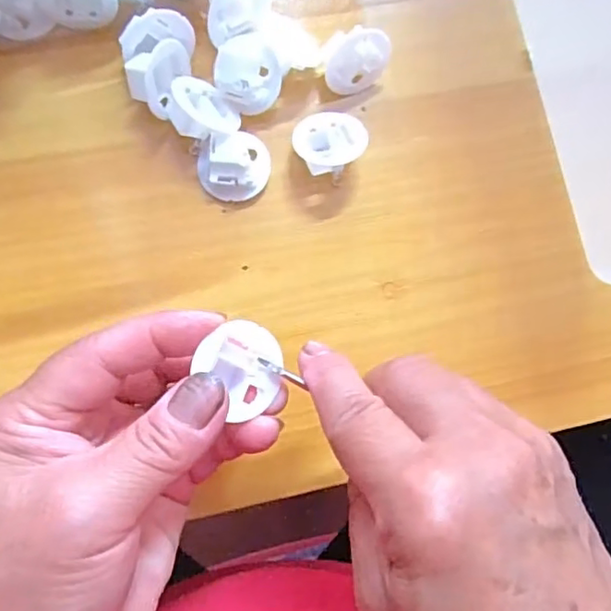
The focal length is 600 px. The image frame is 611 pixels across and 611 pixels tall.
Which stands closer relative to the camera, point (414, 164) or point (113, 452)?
point (113, 452)

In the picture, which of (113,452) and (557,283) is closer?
(113,452)

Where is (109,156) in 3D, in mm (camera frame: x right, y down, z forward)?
(-90, -69, 277)

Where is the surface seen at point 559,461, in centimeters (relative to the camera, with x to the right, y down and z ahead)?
(7.6, 4.7, 18.0)

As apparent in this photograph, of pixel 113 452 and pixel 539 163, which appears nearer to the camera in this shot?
pixel 113 452

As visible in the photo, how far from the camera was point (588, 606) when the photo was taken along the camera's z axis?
0.160 metres

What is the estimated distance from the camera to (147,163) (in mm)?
277

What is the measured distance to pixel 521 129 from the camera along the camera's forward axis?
0.294 metres

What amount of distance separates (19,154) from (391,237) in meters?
0.175

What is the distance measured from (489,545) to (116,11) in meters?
0.255

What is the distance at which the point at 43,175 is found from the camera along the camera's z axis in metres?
0.273

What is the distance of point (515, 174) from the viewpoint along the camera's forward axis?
293 millimetres

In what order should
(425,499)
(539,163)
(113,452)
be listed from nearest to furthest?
(425,499) < (113,452) < (539,163)

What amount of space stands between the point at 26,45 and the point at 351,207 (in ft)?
0.540

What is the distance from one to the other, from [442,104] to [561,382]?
148 mm

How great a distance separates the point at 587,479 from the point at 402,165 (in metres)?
0.252

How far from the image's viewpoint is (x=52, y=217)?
0.273 metres

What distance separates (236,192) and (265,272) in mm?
39

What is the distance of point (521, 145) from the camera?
0.965 feet

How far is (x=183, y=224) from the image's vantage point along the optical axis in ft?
0.911

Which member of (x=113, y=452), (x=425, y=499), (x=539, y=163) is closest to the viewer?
(x=425, y=499)

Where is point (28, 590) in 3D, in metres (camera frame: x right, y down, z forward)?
(-0.074, 0.076, 0.161)

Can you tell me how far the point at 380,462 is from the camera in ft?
0.552
